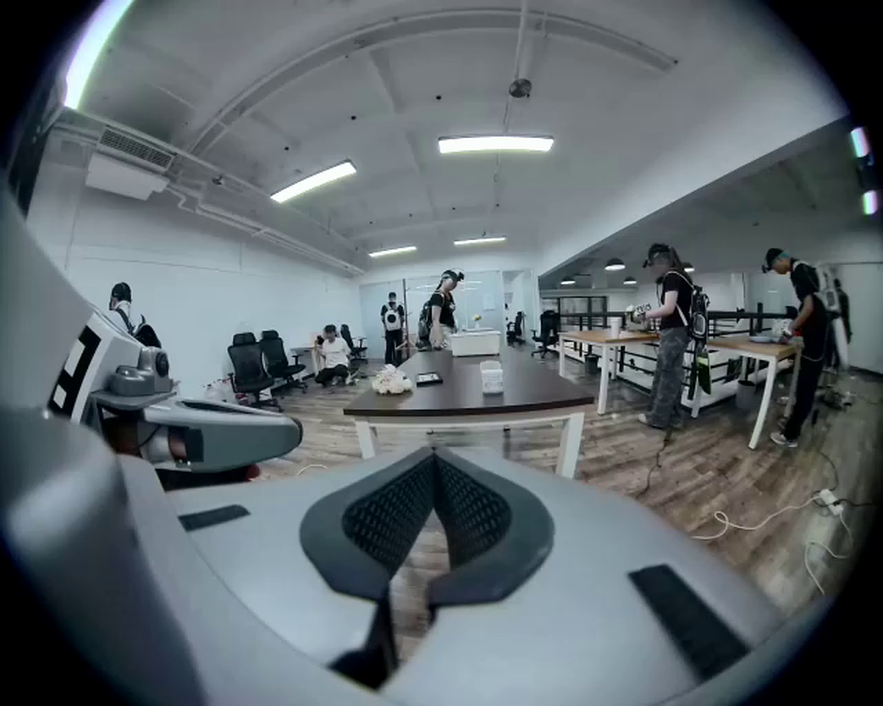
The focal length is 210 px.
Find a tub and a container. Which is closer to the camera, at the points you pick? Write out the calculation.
Tub: pixel (482, 344), depth ≈ 139.4 cm
Container: pixel (493, 375), depth ≈ 68.2 cm
Depths: 68.2 < 139.4
Closer to the camera: container
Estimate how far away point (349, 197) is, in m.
3.553
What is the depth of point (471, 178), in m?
3.327
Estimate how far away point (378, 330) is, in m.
5.893
